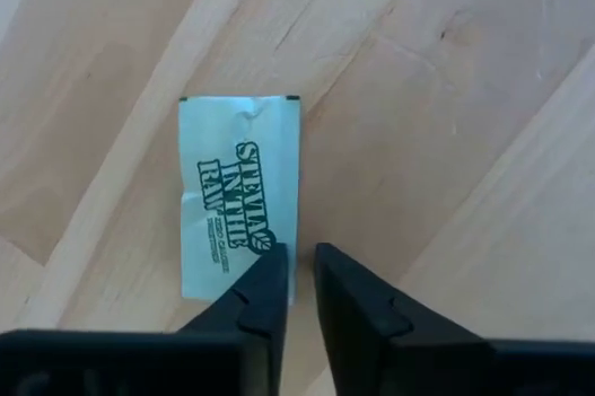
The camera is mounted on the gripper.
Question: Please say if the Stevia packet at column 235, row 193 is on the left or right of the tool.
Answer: Left

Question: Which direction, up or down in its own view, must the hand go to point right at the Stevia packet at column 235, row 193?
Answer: Up

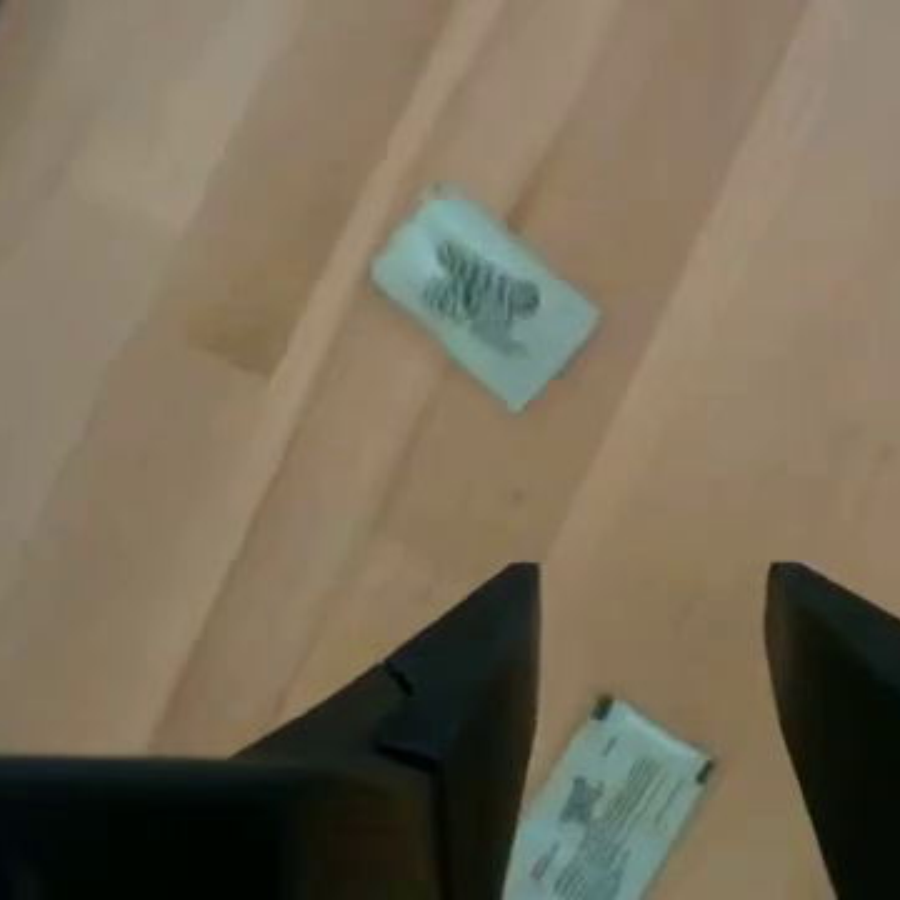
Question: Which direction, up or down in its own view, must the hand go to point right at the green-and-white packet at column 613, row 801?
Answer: Down

